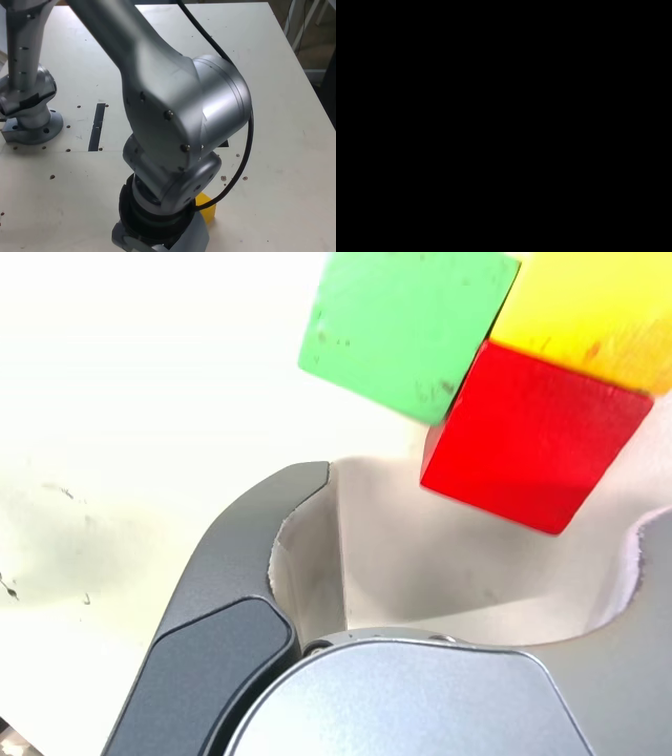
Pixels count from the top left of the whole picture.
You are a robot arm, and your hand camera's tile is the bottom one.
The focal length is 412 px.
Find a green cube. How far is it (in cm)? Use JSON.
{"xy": [405, 327], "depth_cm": 9.7}
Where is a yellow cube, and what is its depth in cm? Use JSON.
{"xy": [599, 310], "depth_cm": 8.5}
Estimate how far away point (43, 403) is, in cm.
18.3
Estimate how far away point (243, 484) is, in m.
0.176
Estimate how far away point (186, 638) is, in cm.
6.9
